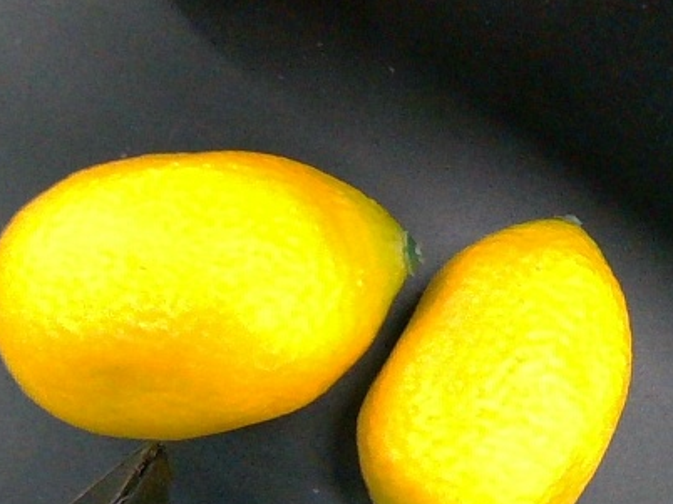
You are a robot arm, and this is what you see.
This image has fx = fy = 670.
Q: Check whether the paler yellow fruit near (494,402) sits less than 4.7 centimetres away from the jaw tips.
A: Yes
